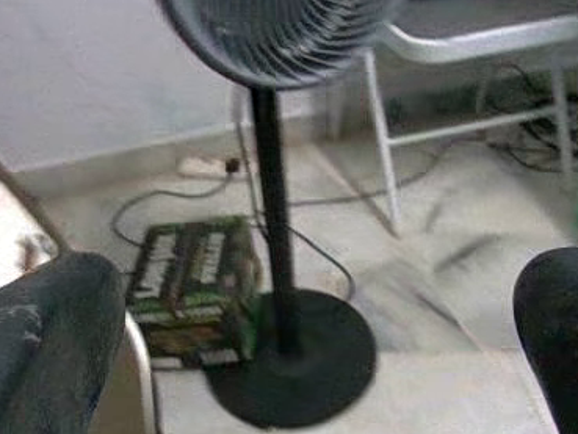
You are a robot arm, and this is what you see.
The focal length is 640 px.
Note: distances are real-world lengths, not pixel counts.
Please give distance of the spot at pixel (x=207, y=325) from the spot at pixel (x=439, y=287). Tell me briefly.
approx 17.1in
Need depth of the spot at pixel (x=439, y=287) from the camera. Tell me briefly.
Around 44.9in.
How far does the camera sit from the spot at pixel (x=511, y=381)? Answer in a sentence.
Its depth is about 38.4in.
Camera distance of the spot at pixel (x=243, y=46)? Tell me briefly.
24.0in from the camera.
What's the camera depth reading for the spot at pixel (x=242, y=314)? Tell me briefly.
Depth: 39.1in.
Where along the depth axis is the spot at pixel (x=292, y=311), counting from the camera? Tell me briefly.
Roughly 38.2in.
